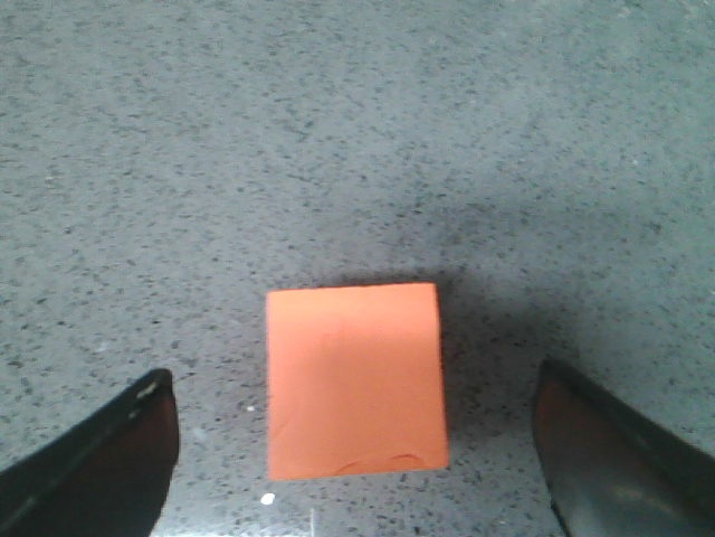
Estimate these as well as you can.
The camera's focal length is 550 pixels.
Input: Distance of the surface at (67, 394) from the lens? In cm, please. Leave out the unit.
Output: 23.9
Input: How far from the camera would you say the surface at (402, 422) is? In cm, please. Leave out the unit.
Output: 18.2
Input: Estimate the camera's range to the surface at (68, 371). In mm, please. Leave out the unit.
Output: 241
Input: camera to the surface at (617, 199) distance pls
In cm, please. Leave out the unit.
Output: 27.0
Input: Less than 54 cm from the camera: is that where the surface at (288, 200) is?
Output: Yes
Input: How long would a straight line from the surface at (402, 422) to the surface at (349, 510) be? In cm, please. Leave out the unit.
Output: 7.2
